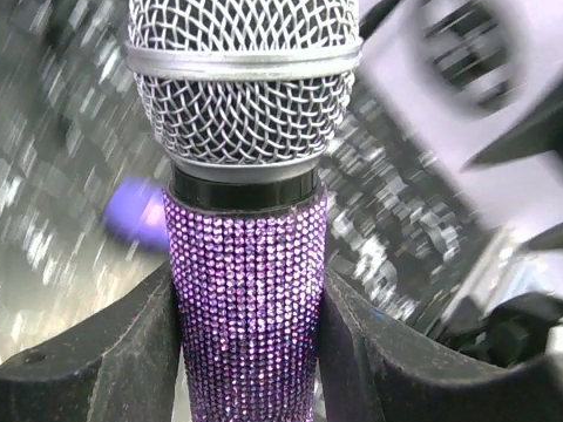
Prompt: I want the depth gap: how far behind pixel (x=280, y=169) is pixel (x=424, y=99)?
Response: Around 0.649m deeper.

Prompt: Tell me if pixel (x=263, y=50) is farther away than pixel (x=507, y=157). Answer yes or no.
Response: No.

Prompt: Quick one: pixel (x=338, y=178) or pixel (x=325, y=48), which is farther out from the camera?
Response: I'd go with pixel (x=338, y=178).

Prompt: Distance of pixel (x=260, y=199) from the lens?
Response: Estimated at 0.097m.

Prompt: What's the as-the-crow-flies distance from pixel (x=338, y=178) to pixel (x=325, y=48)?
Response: I get 0.534m.

